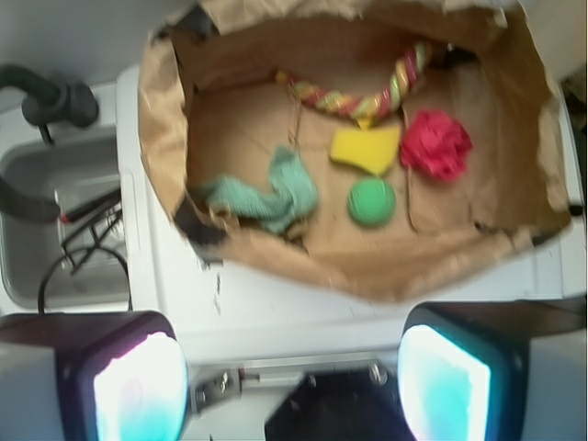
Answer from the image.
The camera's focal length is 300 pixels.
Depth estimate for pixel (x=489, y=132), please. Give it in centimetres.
26 cm.
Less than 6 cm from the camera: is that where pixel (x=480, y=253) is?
No.
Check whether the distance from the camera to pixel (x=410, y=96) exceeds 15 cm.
Yes.
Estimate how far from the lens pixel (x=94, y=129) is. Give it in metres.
0.33 m.
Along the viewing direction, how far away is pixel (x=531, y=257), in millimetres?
264 mm.
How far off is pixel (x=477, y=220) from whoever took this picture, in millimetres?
264 mm.
